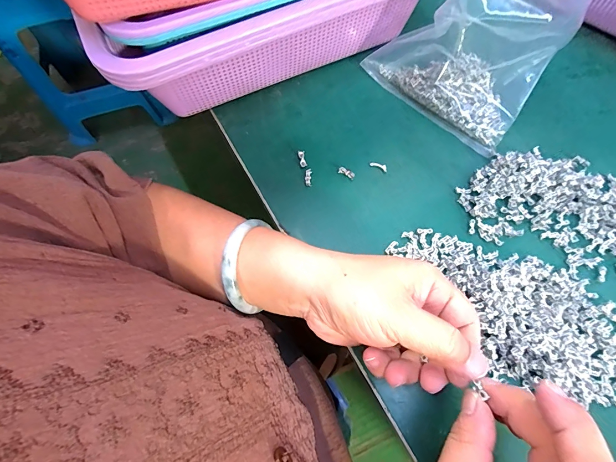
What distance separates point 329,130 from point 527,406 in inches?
9.76

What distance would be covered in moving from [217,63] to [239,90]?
0.06m

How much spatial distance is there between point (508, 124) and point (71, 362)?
13.71 inches

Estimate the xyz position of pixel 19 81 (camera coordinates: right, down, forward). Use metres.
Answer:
(-1.084, -0.564, 1.243)

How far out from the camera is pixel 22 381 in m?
0.12

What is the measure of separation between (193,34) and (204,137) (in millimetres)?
982

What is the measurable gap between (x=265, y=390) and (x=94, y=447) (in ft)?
0.28

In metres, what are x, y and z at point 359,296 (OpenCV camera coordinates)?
(0.028, 0.036, 0.179)

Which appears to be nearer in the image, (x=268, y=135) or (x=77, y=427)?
(x=77, y=427)

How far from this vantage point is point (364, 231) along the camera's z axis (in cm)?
27.4

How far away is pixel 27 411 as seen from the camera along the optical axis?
11.8cm

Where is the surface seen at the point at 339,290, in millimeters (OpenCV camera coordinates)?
(17, 33, 184)

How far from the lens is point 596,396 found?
21.9cm

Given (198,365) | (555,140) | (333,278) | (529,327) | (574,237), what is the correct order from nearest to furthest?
1. (198,365)
2. (333,278)
3. (529,327)
4. (574,237)
5. (555,140)

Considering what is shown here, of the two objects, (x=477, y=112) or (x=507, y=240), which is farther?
(x=477, y=112)

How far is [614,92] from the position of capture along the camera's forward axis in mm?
318

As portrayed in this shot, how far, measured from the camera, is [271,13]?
238mm

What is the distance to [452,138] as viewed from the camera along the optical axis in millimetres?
305

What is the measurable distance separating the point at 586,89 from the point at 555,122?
60 mm

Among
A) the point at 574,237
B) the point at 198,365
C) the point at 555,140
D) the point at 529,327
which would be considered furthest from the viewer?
the point at 555,140

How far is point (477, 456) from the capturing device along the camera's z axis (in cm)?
16.4

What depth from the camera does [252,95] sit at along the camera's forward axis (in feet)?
1.06

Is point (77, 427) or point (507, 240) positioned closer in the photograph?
point (77, 427)
